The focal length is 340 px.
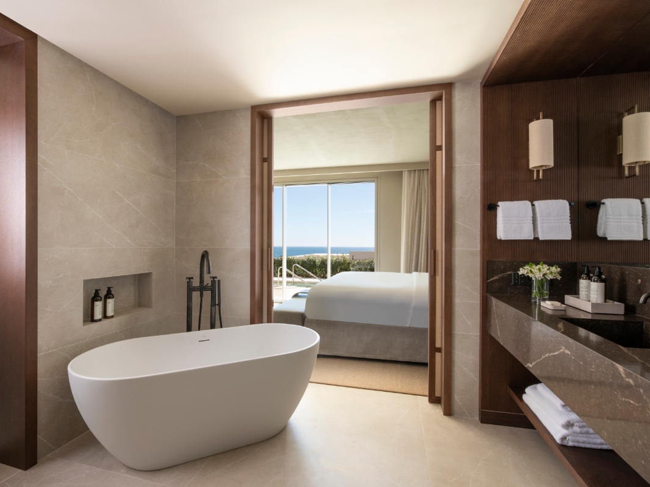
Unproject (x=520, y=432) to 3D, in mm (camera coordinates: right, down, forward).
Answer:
(1248, 1211, 2220)

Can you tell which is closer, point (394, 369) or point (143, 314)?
point (143, 314)

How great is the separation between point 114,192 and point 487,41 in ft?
8.31

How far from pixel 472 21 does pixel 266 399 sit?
89.1 inches

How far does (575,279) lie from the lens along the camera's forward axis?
2.12 metres

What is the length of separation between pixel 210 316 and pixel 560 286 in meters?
2.55

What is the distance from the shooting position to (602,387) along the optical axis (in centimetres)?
105

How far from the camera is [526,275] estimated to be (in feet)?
7.25

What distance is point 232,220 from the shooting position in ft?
9.23

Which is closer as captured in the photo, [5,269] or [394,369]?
[5,269]

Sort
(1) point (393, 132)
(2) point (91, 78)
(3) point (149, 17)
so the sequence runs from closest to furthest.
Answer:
(3) point (149, 17)
(2) point (91, 78)
(1) point (393, 132)

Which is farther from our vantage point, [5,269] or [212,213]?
[212,213]

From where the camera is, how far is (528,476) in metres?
1.79

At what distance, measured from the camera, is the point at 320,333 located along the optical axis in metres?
3.49

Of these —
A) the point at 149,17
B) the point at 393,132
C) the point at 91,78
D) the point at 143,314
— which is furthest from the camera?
the point at 393,132

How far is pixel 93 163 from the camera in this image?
7.06ft

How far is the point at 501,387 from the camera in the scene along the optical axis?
90.8 inches

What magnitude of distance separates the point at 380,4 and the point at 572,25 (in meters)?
0.89

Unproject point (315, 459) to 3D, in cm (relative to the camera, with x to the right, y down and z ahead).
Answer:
(-6, 121, 189)

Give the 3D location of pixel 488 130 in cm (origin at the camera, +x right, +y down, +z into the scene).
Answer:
(109, -76, 230)

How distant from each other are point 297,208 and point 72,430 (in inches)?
292

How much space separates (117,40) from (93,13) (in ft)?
0.77

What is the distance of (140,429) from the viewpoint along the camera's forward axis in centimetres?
158
